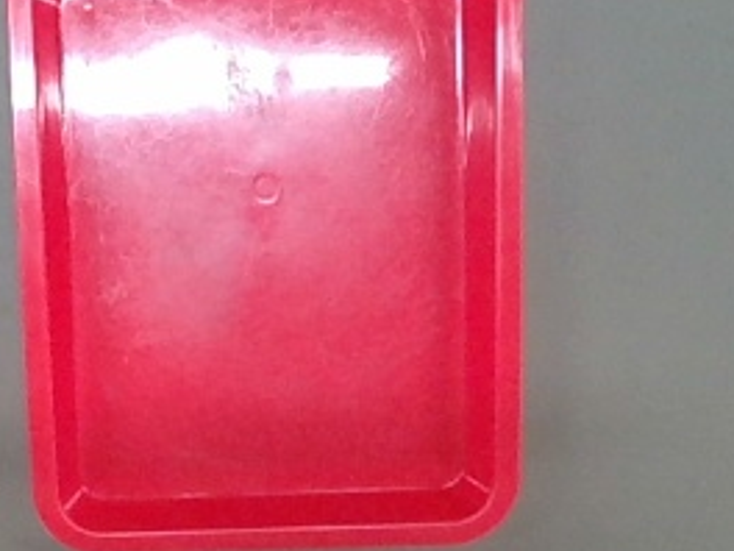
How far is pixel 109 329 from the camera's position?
582 mm

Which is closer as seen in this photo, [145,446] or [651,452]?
[145,446]

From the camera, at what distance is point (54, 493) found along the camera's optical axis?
1.822 ft

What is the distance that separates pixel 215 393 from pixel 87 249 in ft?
0.35

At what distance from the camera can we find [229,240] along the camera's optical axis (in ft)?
1.94

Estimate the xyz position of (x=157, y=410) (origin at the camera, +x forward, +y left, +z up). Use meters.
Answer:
(0.589, 0.117, -0.075)

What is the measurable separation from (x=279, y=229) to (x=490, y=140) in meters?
0.12

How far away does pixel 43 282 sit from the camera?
547mm

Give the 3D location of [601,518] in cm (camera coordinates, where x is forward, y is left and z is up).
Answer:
(63.6, -13.1, -13.9)

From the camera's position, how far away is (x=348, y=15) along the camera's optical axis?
592 mm

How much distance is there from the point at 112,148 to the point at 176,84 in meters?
0.05

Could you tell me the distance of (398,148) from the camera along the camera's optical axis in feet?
1.97

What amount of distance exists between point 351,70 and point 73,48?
0.492 ft

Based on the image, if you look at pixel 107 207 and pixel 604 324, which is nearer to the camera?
pixel 107 207

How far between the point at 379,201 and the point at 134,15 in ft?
0.54

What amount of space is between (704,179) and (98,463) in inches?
14.51

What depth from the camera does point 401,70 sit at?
0.60 m

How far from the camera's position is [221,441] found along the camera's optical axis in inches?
23.48

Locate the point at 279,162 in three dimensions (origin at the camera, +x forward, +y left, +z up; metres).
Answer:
(0.592, 0.049, 0.061)

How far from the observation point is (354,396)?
607 mm

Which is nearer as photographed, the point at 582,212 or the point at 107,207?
the point at 107,207
